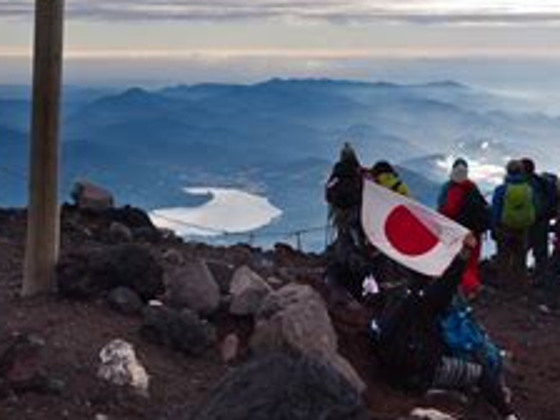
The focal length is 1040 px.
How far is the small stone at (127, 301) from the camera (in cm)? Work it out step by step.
Edge pixels: (107, 292), (144, 308)
Physical size ≈ 38.8 cm
Size in the image = √((144 − 107)² + (308 − 292)²) = 40 px
Depth = focal length × physical size ÷ size in the image = 1040 × 38.8 ÷ 40 = 1008.8 cm
